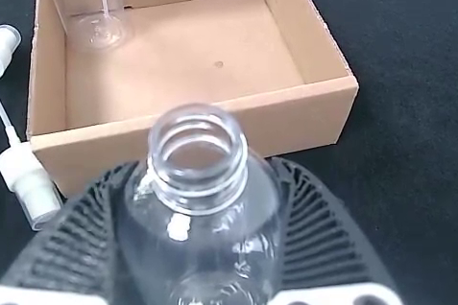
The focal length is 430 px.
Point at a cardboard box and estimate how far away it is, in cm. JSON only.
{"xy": [231, 35], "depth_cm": 28.3}
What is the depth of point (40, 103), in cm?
20.8
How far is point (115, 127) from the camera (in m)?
0.187
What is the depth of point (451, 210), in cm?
21.5
